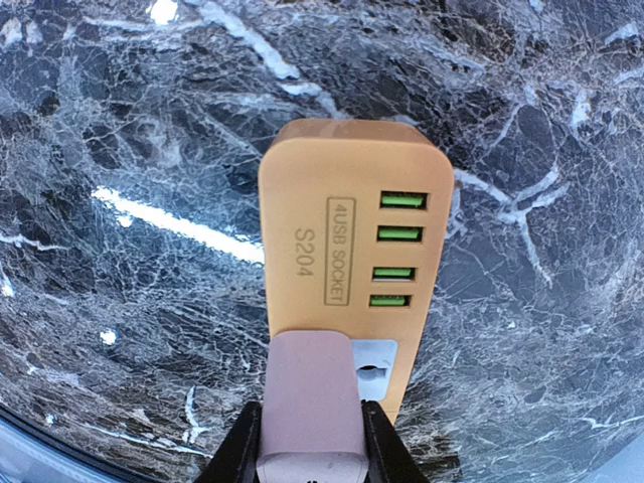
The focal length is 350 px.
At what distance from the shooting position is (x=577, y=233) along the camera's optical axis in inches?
4.70

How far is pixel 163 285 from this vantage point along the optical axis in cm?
13.6

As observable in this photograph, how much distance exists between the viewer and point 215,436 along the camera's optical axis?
0.193 meters

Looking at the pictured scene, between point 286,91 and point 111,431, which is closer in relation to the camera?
point 286,91

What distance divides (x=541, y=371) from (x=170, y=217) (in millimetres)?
209

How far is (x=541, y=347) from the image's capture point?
151 mm

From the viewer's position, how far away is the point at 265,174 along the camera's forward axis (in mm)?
83

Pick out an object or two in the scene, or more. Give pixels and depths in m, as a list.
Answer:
- pink plug (312, 403): 0.082 m
- orange power strip (342, 231): 0.089 m

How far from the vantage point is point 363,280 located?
96mm

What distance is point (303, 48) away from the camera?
93 millimetres

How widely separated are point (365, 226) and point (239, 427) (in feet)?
0.198

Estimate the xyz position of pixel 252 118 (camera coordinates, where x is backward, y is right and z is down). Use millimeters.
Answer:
(-104, -19, -39)

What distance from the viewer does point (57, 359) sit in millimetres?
169

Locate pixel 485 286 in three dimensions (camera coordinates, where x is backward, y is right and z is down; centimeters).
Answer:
(-13.2, 7.3, 1.9)

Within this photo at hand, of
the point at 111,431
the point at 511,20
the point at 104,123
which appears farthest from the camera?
the point at 111,431

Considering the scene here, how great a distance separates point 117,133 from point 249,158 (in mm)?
50

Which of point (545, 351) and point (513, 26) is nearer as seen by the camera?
point (513, 26)

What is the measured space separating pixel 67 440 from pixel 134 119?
1.021 feet
